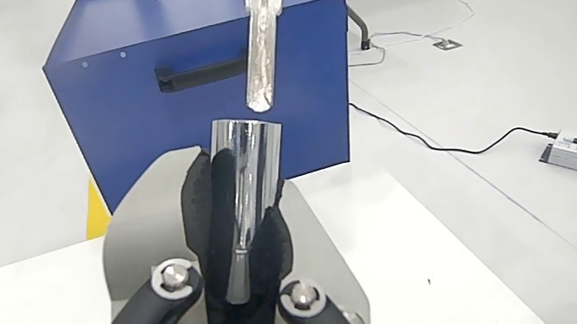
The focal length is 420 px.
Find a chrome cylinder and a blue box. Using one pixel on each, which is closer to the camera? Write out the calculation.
Chrome cylinder: pixel (250, 146), depth ~ 12.0 cm
Blue box: pixel (141, 68), depth ~ 54.1 cm
Comparison: 12.0 < 54.1
Closer: chrome cylinder
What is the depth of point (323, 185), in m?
0.582
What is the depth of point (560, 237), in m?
1.181
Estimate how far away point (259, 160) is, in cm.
12.0
